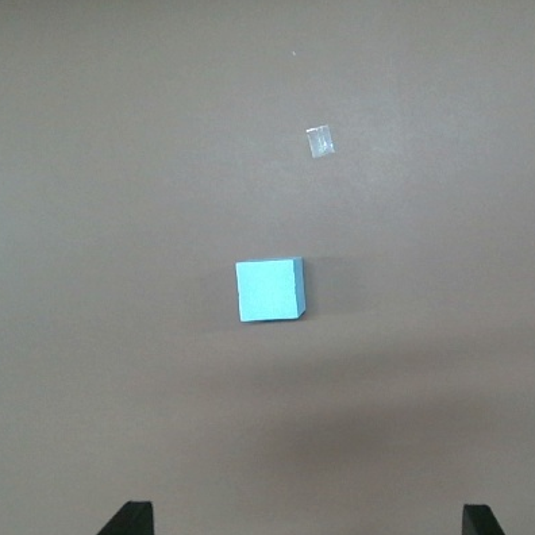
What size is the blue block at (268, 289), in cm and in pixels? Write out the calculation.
True size ≈ 6.8 cm
Edge pixels: (238, 292), (302, 287)
Size in pixels = √((302 − 238)² + (292 − 287)²) = 64 px
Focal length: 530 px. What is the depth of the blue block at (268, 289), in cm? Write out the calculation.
Distance = focal length × true size / size in pixels = 530 × 6.8 / 64 = 56.3 cm
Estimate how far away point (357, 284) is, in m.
0.58
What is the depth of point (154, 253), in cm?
58.7
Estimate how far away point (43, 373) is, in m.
0.62
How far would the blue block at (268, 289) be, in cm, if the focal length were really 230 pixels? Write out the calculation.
Distance = focal length × true size / size in pixels = 230 × 6.8 / 64 = 24.4 cm
